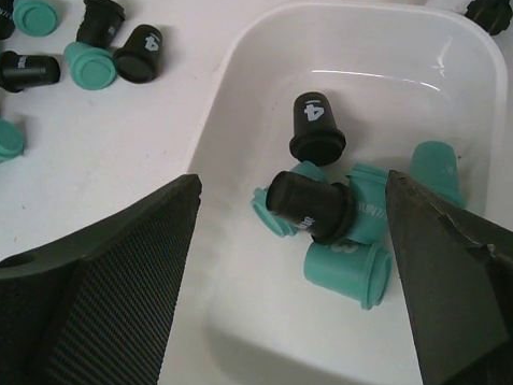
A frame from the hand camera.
Q: Left of the end effector or right of it, where's the numbered black capsule located at 318,143?
A: right
Q: if the hand moves 0.2 m straight ahead, does it still fall short of the numbered black capsule located at 318,143
(yes/no)
A: no
